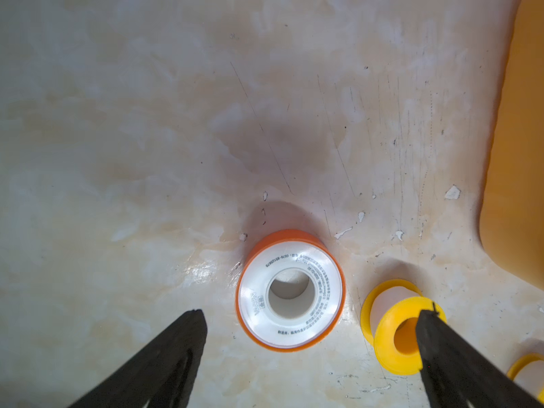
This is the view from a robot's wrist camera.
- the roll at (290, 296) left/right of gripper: left
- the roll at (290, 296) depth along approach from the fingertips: 5.7 centimeters
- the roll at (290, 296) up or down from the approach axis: down
